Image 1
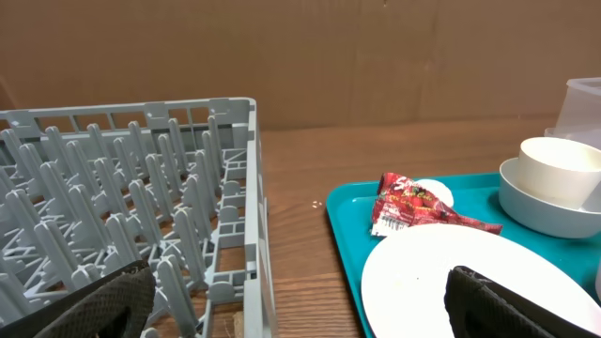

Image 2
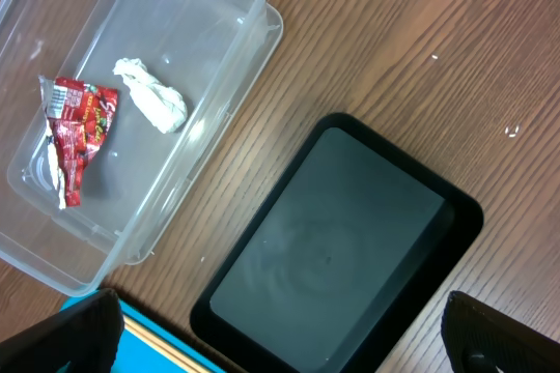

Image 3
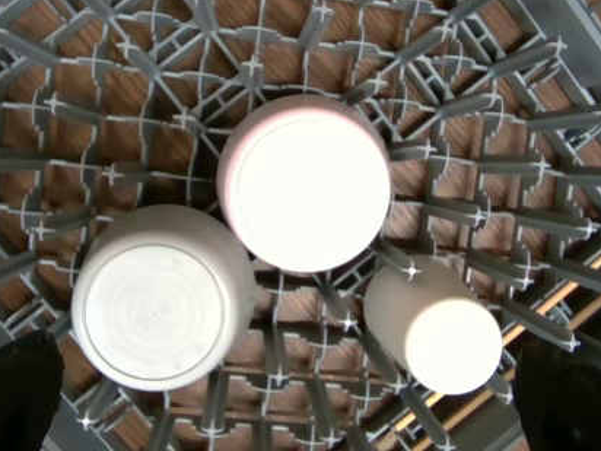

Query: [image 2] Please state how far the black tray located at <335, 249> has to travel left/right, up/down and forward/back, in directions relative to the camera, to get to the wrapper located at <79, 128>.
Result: Left 0.269 m, then up 0.128 m, then back 0.017 m
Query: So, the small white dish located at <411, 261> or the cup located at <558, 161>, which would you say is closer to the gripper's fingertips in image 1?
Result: The small white dish
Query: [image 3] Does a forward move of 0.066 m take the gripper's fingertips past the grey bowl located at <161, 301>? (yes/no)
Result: No
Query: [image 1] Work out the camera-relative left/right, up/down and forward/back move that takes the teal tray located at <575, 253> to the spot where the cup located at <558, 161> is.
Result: Left 0.014 m, then up 0.097 m, then forward 0.005 m
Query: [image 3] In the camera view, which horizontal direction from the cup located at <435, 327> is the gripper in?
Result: Left
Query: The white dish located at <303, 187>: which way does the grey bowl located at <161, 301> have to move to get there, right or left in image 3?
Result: Right
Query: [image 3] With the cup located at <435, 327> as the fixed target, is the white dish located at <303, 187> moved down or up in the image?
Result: Down
